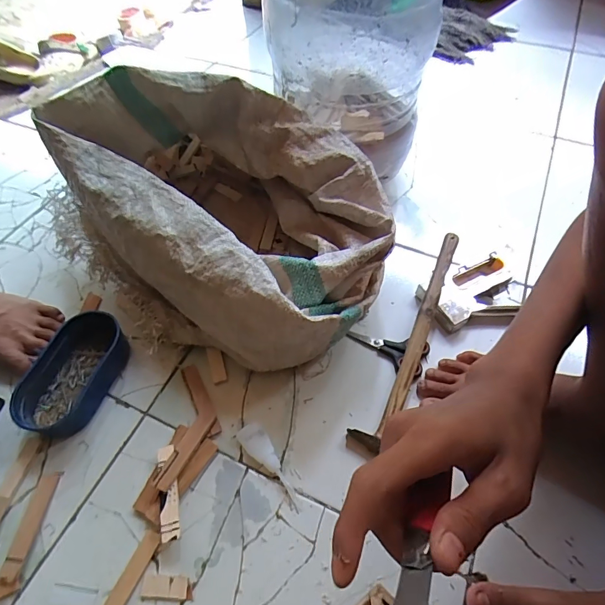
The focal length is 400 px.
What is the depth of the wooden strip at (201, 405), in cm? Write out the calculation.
Opposite edges: (187, 365), (215, 436)
Actual span ~ 9.5 cm
Span in the image = sqrt((215 - 187)**2 + (436 - 365)**2) = 76 px
Depth = focal length * actual span / span in the image = 400 * 9.5 / 76 = 50.0 cm
